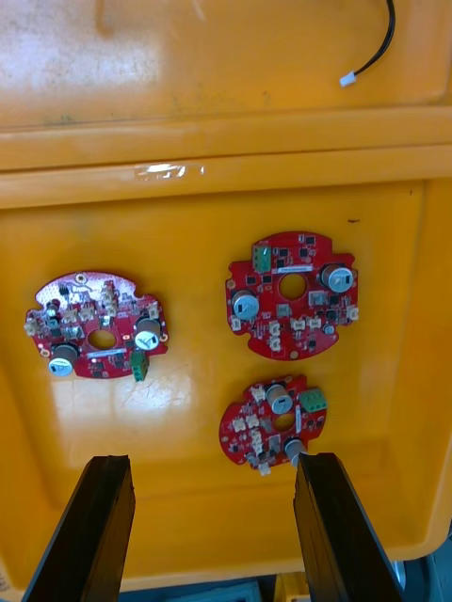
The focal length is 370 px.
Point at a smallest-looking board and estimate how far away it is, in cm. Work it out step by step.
Position in the image: (272, 422)
Edges: (236, 464), (306, 383)
Size in the image = sqrt((306 - 236)**2 + (464 - 383)**2) = 107 px
True size ~ 9.1 cm
Depth = focal length * true size / size in the image = 370 * 9.1 / 107 = 31.5 cm
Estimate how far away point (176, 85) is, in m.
0.209
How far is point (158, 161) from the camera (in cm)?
16.3
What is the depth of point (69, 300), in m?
0.244
